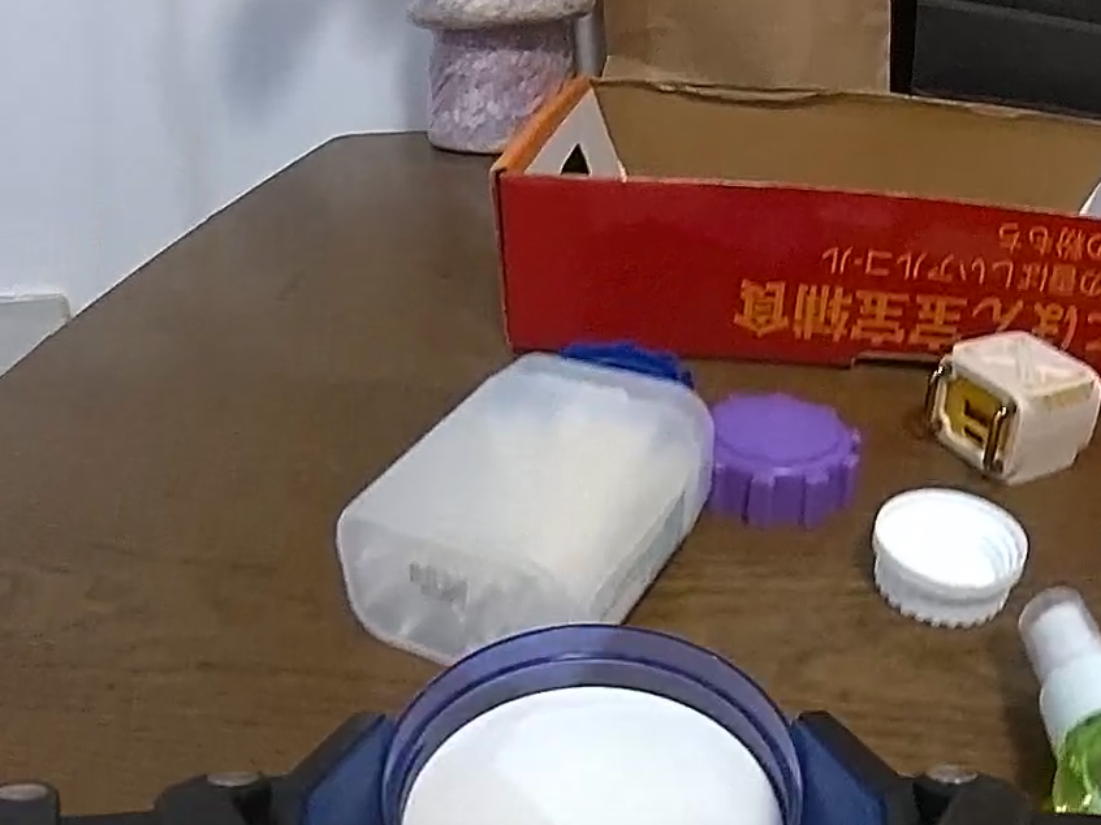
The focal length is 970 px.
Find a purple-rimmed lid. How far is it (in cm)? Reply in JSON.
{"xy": [786, 456], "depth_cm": 27.5}
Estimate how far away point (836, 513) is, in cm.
28.2
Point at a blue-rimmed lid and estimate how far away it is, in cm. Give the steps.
Location: (577, 656)
Opposite edges: (381, 811), (802, 811)
Apparent size = 802 - 381 = 421 px
Real size: about 6.0 cm
Depth = focal length * real size / apparent size = 970 * 6.0 / 421 = 13.8 cm
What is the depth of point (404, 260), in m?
0.473
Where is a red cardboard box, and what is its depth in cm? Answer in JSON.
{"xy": [685, 221], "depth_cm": 33.4}
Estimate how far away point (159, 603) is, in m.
0.252
